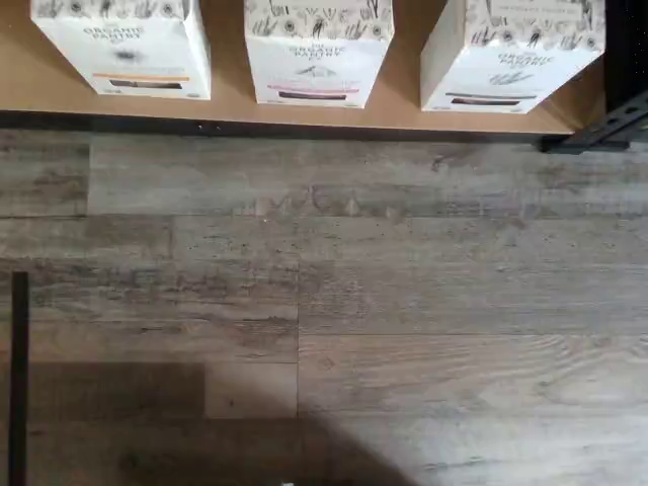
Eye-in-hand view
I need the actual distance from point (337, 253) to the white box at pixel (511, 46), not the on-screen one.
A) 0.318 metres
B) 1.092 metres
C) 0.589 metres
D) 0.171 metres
A
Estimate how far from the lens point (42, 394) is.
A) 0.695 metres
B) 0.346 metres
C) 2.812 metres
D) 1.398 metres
A
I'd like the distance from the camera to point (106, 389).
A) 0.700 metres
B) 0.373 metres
A
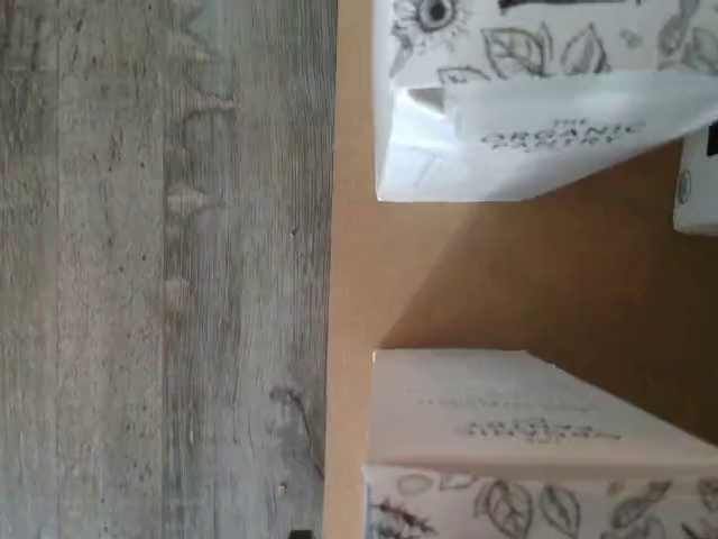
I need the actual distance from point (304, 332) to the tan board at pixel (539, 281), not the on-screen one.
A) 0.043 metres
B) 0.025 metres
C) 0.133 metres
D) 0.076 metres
C
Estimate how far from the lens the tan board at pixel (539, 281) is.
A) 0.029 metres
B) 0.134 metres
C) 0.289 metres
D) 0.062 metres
C
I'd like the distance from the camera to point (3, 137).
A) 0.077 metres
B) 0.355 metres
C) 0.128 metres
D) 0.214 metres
B
